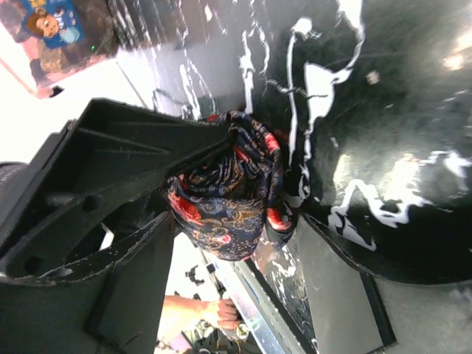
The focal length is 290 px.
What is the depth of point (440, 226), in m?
0.076
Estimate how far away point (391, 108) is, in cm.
7.3
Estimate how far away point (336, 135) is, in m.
0.097
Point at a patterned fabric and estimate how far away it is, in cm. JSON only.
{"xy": [223, 202], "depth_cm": 13.6}
